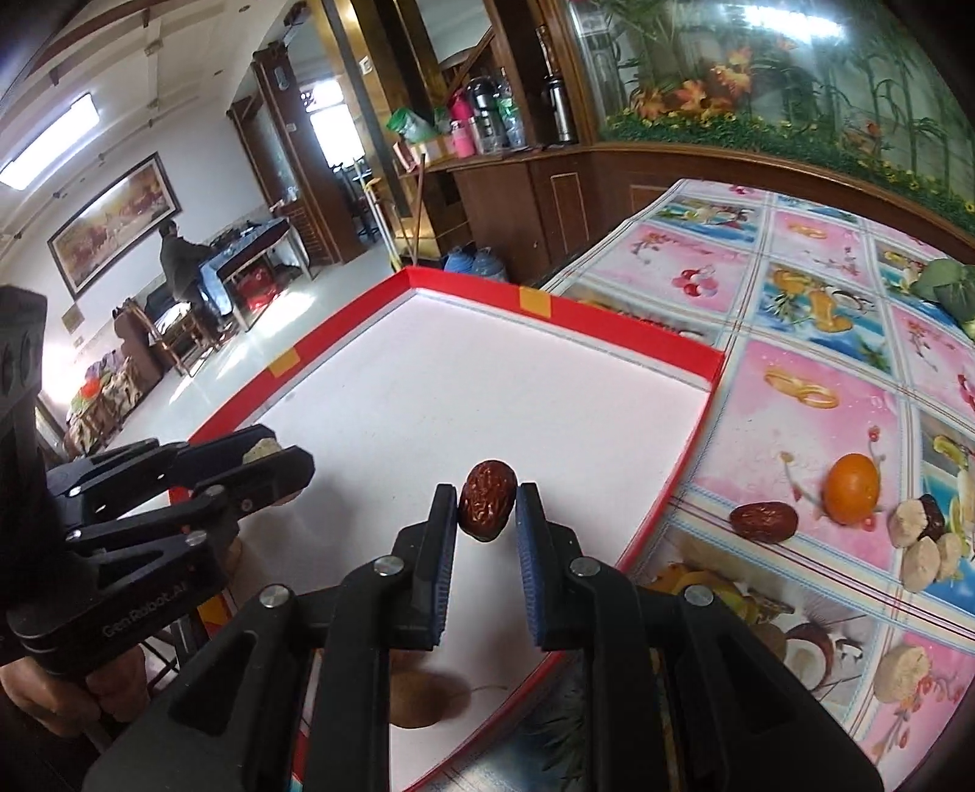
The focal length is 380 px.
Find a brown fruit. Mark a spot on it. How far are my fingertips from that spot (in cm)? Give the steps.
Where the fingertips would meet: at (486, 505), depth ≈ 12.9 cm
Brown fruit: at (492, 482), depth ≈ 12.1 cm
Ahead = object depth - fingertip depth = 12.1 - 12.9 = -0.8 cm
Right of the fingertips ≈ 0.2 cm
Down from the fingertips ≈ -1.0 cm
Distance = √(ahead² + right² + down²) = √((-0.8)² + 0.2² + (-1.0)²) = 1.3 cm
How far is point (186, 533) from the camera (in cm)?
8.3
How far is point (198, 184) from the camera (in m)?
2.965
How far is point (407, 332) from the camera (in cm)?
28.1
